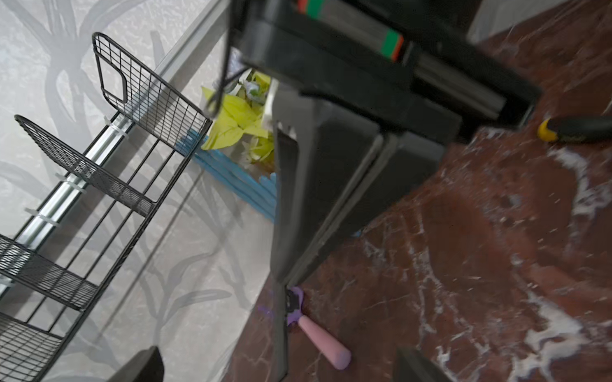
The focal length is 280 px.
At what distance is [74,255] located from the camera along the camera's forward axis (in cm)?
39.5

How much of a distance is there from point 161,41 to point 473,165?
1.892 ft

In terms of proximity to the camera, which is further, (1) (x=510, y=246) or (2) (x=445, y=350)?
(1) (x=510, y=246)

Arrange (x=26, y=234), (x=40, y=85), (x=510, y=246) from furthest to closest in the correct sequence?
(x=40, y=85) > (x=26, y=234) > (x=510, y=246)

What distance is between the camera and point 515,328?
0.883 ft

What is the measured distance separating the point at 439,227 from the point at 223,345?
46.1 cm

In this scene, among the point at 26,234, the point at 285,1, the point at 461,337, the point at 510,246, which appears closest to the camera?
the point at 285,1

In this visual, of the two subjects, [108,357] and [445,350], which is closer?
[445,350]

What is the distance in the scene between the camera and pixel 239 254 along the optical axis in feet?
1.950

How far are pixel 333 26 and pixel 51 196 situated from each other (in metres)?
0.493

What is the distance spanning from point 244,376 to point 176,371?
0.142 m

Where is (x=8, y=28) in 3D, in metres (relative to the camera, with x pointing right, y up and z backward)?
(-0.456, 0.234, -0.388)

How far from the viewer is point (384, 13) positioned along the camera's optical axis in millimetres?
77

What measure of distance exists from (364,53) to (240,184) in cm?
45.3

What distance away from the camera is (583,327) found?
0.243 metres

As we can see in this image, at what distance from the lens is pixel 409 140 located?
0.296 feet

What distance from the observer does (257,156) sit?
1.524ft

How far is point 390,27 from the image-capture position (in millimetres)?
80

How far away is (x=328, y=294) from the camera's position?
0.442 metres

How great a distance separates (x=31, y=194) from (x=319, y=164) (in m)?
0.514

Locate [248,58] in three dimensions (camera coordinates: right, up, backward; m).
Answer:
(-0.015, 0.032, -0.072)

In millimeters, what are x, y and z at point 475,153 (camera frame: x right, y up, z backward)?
(230, 46, -413)

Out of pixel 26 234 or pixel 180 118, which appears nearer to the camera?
pixel 26 234
